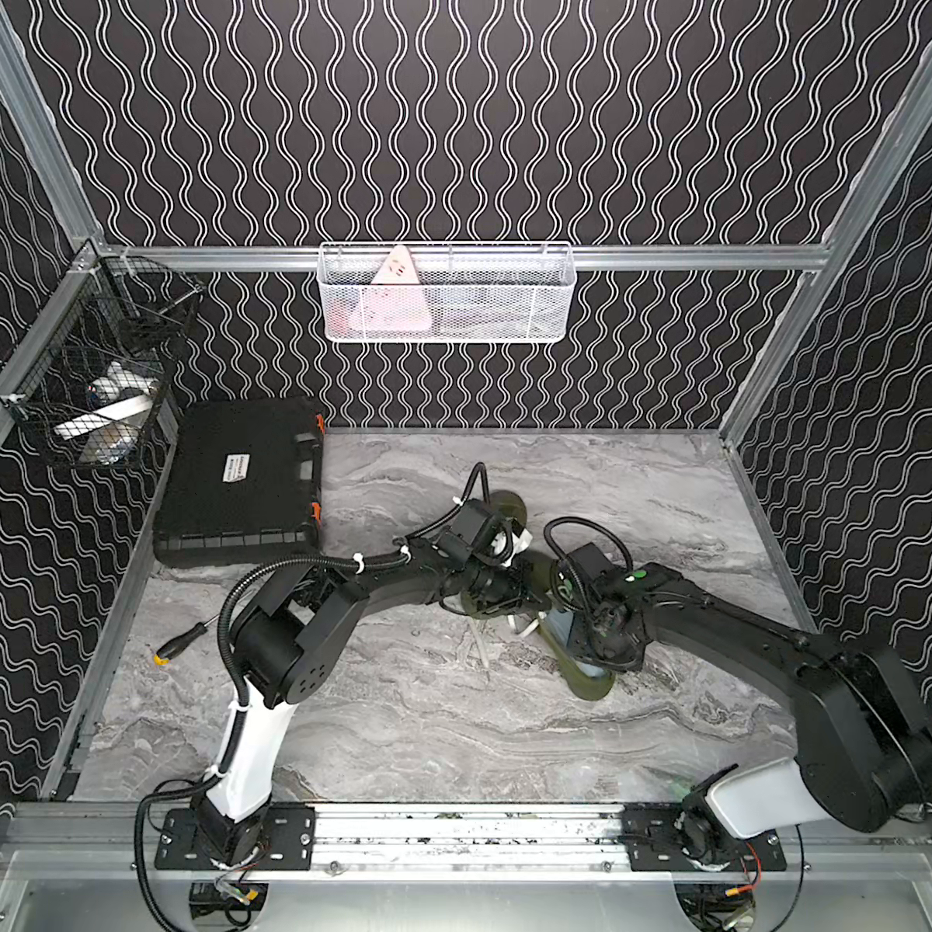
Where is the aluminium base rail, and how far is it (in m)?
(575, 838), 0.771 m
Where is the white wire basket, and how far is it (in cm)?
(359, 307), 89.5 cm
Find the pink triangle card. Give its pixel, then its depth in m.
(396, 304), 0.884 m
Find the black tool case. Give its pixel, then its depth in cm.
(245, 481), 104.9 cm
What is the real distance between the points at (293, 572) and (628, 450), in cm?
86.2
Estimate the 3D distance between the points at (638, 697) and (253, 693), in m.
0.60
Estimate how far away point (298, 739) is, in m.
0.84
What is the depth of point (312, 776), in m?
0.81
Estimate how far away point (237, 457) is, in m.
1.09
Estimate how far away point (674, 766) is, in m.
0.82
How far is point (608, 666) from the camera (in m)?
0.80
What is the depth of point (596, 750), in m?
0.84
